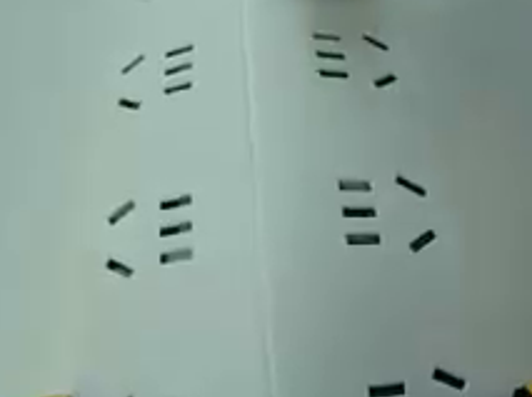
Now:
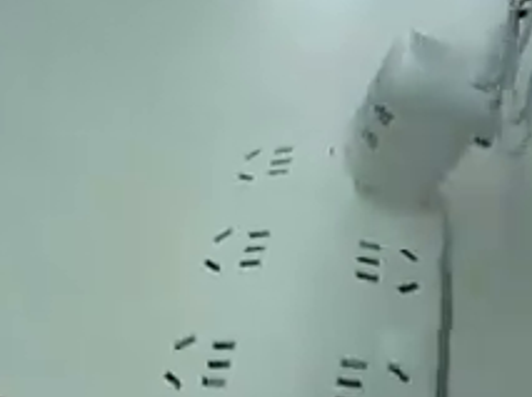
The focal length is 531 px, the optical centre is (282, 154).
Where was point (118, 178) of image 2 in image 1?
[63, 9]
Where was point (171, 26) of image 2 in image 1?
out of view
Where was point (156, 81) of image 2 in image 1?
out of view
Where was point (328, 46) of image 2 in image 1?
out of view
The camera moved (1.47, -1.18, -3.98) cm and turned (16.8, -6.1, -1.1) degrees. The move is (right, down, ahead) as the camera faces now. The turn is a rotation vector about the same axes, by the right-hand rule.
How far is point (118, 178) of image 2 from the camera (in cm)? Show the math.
In image 1: (63, 9)
Lens distortion: too large to triangulate
Estimated depth ≈ 25.4 cm
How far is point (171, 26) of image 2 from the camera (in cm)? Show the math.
In image 1: out of view, so can't triangulate
Estimated depth ≈ 37.1 cm
